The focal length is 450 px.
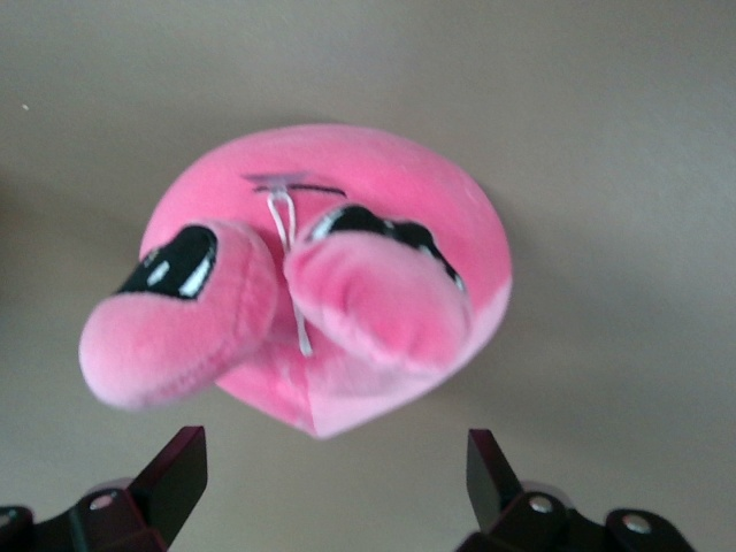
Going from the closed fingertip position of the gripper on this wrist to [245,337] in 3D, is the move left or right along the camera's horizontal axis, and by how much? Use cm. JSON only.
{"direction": "left", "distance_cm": 2.2}

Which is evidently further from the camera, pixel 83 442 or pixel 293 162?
pixel 83 442

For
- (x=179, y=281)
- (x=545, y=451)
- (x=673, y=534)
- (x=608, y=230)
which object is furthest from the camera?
(x=545, y=451)

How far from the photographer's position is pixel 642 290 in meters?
0.285

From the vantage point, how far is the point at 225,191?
0.502ft

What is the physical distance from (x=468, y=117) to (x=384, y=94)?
5.1cm

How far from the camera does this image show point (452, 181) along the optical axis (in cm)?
20.3

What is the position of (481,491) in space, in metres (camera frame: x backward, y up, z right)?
(-0.128, -0.062, 0.032)

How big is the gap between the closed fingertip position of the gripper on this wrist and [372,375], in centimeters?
2.6

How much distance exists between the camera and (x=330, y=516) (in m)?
0.385

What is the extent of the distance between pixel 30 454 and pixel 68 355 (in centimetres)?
12.5

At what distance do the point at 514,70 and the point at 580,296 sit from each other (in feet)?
0.482

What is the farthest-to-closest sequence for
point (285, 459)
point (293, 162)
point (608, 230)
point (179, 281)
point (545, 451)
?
point (285, 459) → point (545, 451) → point (608, 230) → point (293, 162) → point (179, 281)

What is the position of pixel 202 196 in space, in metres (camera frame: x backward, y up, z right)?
(-0.155, 0.028, -0.059)

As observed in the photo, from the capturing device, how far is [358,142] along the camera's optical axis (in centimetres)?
18.3

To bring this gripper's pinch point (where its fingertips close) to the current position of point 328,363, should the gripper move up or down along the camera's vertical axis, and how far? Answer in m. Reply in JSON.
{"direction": "up", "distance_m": 0.028}

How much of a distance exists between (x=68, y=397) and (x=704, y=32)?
0.509 m

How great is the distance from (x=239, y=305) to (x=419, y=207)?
82 millimetres

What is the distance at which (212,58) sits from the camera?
26.6cm

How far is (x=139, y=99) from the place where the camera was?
0.916ft

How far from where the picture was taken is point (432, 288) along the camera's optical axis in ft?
0.380

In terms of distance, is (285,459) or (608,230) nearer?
(608,230)

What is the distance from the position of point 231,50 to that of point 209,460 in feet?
1.045

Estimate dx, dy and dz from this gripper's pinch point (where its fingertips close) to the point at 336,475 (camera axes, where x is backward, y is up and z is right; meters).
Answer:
(-0.204, -0.104, -0.018)

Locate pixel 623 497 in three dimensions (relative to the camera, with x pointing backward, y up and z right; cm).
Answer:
(-34.3, -17.1, 19.7)

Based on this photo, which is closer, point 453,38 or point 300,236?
point 300,236

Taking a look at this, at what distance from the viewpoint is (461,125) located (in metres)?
0.263
